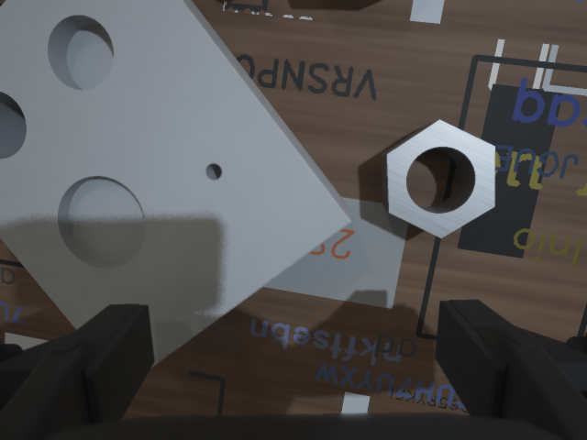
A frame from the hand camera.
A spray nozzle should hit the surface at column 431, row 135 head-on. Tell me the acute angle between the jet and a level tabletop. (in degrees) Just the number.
90
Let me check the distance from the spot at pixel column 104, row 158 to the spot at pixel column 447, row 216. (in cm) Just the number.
10.6
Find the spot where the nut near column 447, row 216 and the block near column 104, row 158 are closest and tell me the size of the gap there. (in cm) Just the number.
1.2
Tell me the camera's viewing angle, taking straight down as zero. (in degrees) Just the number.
11
